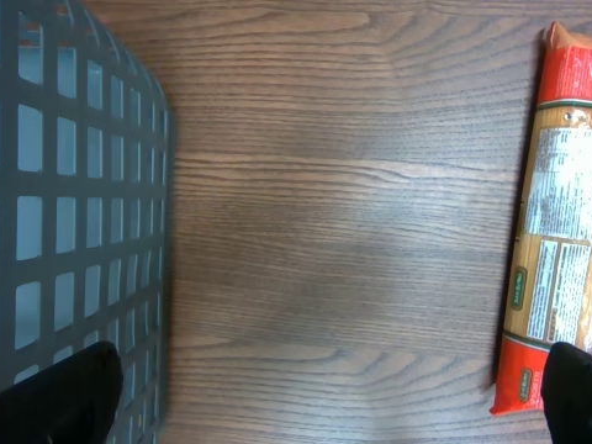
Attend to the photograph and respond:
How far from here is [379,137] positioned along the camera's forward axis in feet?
1.088

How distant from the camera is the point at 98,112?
0.223 metres

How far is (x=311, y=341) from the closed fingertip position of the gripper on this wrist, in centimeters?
26.2

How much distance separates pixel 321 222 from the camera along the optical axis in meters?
0.342

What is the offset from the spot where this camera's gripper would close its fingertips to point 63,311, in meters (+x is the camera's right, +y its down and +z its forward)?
(-0.116, 0.009, 0.103)

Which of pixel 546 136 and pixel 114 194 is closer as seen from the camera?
pixel 114 194

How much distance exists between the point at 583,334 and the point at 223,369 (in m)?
0.290

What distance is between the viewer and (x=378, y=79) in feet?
1.083

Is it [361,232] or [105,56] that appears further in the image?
[361,232]

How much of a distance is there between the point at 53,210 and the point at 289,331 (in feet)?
0.714

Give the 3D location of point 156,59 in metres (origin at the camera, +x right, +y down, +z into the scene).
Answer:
(-0.122, -0.142, 0.359)

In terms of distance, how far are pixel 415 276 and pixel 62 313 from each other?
0.250 metres

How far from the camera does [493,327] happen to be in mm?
323

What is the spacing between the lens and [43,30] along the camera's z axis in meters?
0.175

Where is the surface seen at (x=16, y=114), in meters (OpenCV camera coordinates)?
(-0.108, -0.042, 0.162)

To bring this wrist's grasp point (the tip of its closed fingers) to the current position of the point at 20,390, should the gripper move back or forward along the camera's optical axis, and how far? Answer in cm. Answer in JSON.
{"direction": "back", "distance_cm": 2.3}

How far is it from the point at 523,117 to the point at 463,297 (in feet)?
0.513

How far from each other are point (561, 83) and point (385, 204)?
15.8cm

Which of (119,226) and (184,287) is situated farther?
(184,287)

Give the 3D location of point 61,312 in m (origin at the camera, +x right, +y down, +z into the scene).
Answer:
(-0.111, 0.043, 0.197)

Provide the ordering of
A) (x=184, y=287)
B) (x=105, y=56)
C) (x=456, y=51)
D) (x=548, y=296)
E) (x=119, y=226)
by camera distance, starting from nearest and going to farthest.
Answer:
(x=105, y=56) → (x=119, y=226) → (x=548, y=296) → (x=456, y=51) → (x=184, y=287)

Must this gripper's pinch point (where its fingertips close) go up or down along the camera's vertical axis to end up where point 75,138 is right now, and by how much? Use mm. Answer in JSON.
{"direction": "up", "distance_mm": 75}

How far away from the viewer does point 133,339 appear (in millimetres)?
285

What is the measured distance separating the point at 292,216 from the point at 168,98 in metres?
0.151

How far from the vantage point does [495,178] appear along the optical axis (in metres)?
0.319

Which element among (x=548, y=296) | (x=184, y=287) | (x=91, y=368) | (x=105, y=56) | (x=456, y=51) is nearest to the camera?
(x=91, y=368)

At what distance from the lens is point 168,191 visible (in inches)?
13.98
